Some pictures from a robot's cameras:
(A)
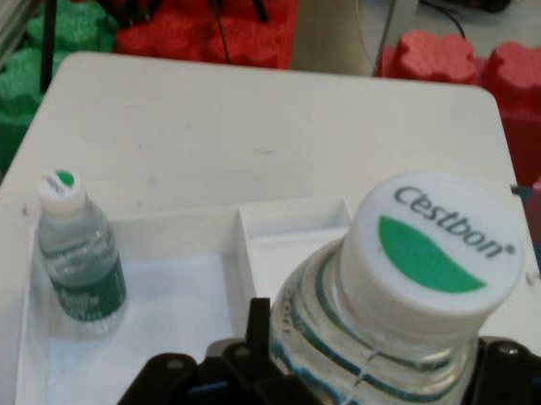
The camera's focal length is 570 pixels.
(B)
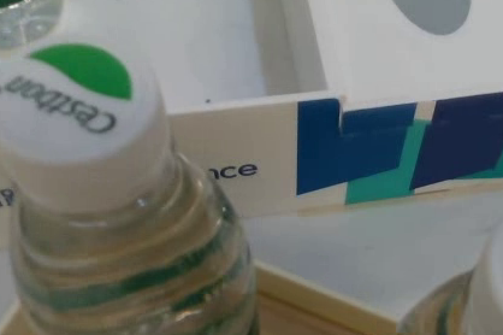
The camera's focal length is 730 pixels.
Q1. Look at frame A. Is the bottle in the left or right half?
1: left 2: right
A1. 1

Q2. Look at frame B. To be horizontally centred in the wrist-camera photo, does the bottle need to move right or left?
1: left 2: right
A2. 2

